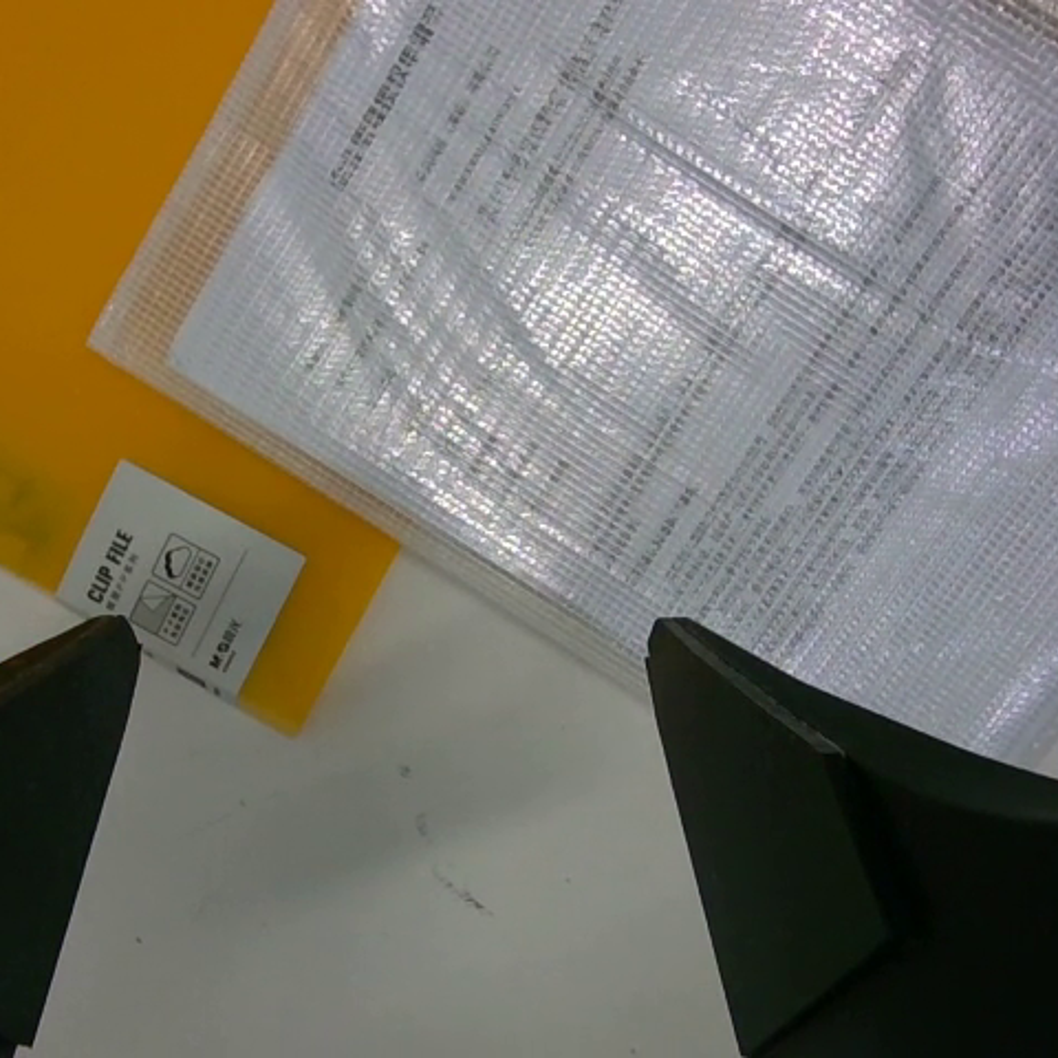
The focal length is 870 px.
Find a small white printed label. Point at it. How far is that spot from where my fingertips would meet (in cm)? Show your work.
Where the fingertips would meet: pixel (388, 635), depth ≈ 14.9 cm
Small white printed label: pixel (199, 583), depth ≈ 28.7 cm
Ahead = object depth - fingertip depth = 28.7 - 14.9 = 13.8 cm
Right of the fingertips ≈ -6.8 cm
Down from the fingertips ≈ -0.2 cm
Total distance = √(ahead² + right² + down²) = √(13.8² + (-6.8)² + (-0.2)²) = 15.4 cm
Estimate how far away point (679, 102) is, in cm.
25.4
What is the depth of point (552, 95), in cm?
25.7
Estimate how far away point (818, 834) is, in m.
0.087
